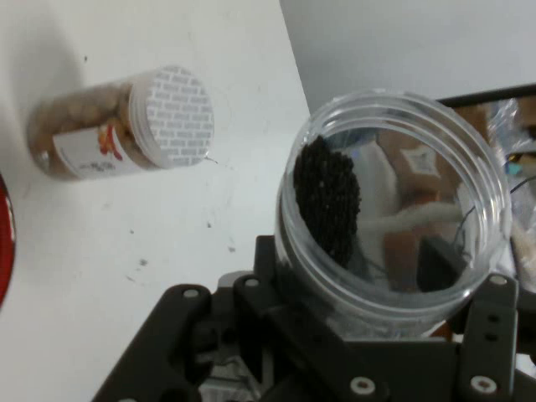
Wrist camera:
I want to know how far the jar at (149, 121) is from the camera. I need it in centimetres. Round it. Roughly 30 cm.
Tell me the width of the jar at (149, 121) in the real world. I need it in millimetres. Around 59 mm, I'd say.
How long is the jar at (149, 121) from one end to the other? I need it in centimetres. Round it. Roughly 13 cm at its longest.
